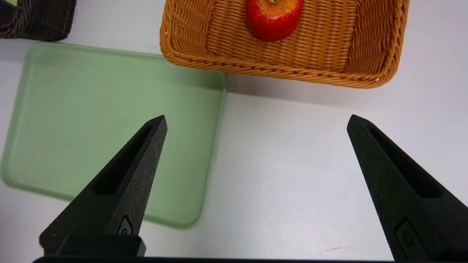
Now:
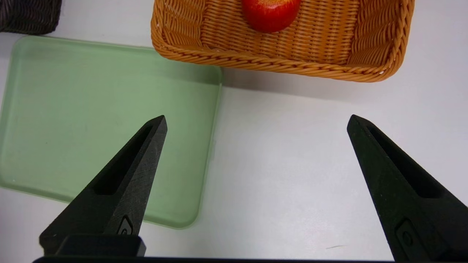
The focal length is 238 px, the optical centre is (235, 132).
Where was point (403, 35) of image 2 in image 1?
[397, 45]
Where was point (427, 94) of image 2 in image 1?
[423, 102]
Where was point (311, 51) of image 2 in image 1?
[311, 59]
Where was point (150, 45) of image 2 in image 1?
[158, 52]
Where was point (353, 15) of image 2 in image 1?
[351, 26]
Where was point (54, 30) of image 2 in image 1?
[66, 37]
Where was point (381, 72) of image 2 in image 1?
[377, 79]
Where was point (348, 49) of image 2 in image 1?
[347, 57]
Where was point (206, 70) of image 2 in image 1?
[210, 76]
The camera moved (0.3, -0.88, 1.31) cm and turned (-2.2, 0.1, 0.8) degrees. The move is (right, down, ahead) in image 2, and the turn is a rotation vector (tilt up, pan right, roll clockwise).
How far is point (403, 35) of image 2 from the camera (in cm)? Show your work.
Match in image 1: (397, 45)
Lens distortion: small
With the camera's turn undone = (397, 45) rotated by (2.2, -0.1, -0.8) degrees = (398, 32)
Shift in x = 398 − 403 = -5 px, too small to triangulate
Estimated depth ≈ 24.7 cm
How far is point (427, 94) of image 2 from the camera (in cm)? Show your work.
Match in image 1: (423, 102)
Lens distortion: small
With the camera's turn undone = (423, 102) rotated by (2.2, -0.1, -0.8) degrees = (423, 90)
Shift in x = 423 − 427 = -4 px, too small to triangulate
Estimated depth ≈ 33.1 cm
